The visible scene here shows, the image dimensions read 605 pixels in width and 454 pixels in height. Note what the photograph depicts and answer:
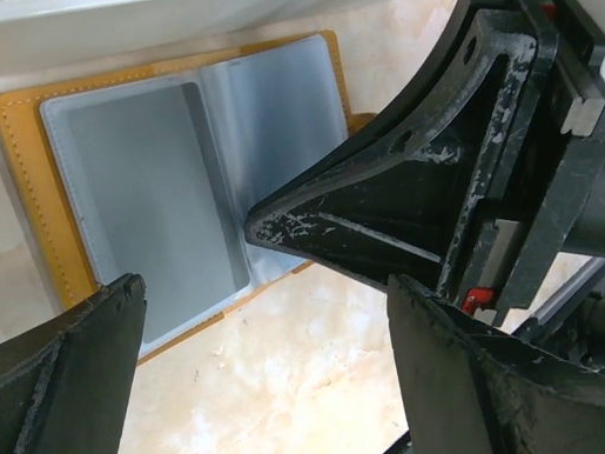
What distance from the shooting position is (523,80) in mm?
132

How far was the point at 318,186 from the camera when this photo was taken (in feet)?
0.597

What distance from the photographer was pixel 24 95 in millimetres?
155

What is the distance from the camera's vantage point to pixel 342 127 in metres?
0.250

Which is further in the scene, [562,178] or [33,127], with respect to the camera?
[33,127]

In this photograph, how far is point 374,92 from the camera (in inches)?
10.85

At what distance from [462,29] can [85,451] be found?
151mm

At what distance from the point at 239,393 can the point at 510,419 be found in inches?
6.51

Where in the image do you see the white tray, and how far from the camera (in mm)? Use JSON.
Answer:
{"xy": [112, 11], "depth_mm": 103}

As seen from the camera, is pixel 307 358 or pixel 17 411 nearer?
pixel 17 411

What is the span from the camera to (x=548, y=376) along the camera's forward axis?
79mm

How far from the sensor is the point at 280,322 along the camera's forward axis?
239 mm

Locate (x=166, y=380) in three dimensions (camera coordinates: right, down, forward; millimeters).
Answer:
(-55, 61, 200)

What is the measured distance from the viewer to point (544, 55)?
0.128 metres

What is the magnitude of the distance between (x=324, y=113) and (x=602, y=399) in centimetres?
19.3

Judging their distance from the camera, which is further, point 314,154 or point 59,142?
point 314,154

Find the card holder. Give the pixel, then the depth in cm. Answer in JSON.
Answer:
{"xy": [22, 187], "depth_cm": 15.7}

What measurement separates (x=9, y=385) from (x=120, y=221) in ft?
0.384

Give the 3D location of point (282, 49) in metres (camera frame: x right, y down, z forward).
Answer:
(-0.009, -0.078, 0.224)
